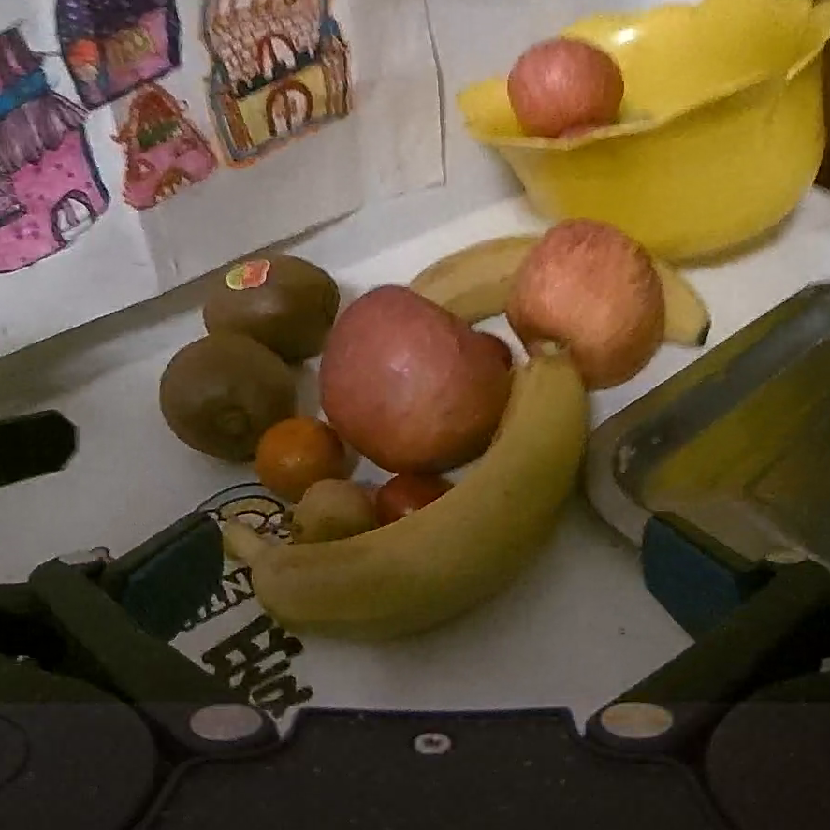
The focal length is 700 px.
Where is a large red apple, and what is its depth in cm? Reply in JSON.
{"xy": [412, 391], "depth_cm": 22.6}
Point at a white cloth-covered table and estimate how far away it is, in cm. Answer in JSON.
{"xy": [454, 672], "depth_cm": 19.3}
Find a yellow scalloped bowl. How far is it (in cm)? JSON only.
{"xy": [688, 185], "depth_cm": 28.8}
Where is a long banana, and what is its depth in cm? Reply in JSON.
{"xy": [426, 569], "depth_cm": 19.5}
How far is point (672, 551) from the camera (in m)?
0.114
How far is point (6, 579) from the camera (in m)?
0.236
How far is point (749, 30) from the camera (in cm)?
35.7
